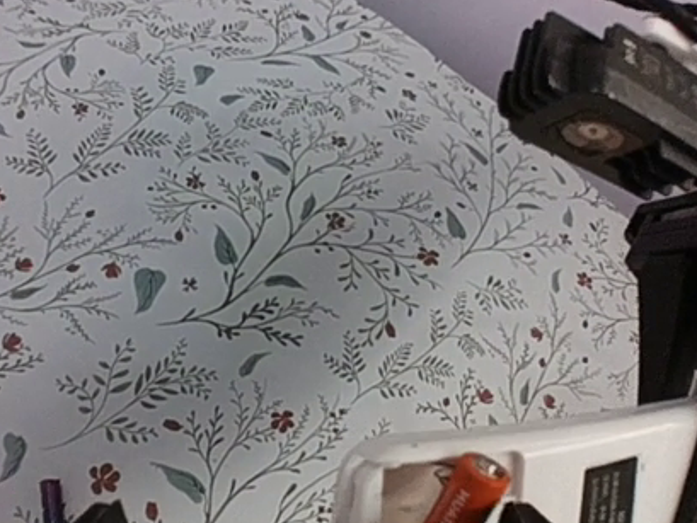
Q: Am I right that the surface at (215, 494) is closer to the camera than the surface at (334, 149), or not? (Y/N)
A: Y
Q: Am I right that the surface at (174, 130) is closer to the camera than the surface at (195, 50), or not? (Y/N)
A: Y
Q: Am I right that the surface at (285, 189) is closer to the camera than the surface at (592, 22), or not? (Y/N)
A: Y
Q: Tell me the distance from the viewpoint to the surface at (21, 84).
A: It's 0.397 m away.
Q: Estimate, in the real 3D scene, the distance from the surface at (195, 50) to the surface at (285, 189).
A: I get 0.180 m.
